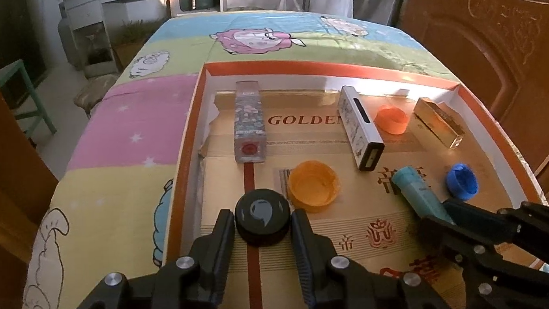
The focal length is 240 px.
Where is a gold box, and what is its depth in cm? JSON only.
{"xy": [441, 124], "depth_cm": 18.4}
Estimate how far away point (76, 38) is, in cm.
124.4
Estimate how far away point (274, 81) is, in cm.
21.3
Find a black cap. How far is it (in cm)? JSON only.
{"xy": [263, 213], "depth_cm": 12.0}
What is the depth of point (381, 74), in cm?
21.4
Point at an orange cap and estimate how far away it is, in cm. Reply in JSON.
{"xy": [390, 119], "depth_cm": 18.6}
